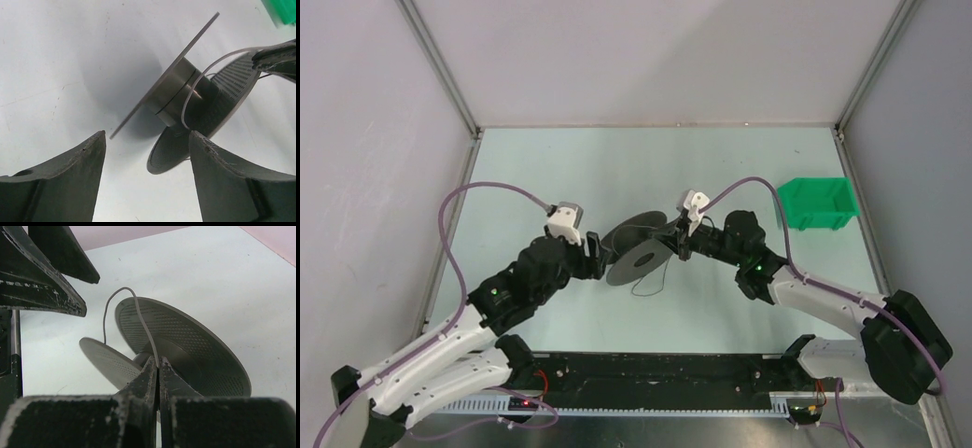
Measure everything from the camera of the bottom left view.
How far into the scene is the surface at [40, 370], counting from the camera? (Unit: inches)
15.0 inches.
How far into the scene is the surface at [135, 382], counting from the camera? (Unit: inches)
3.7 inches.
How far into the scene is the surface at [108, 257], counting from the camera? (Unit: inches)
23.0 inches.
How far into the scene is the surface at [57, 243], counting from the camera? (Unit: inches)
8.4 inches.
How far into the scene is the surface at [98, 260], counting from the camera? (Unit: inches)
22.7 inches.
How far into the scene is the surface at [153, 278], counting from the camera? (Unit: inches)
20.5 inches.
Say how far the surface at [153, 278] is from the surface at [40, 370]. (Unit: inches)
13.2 inches.
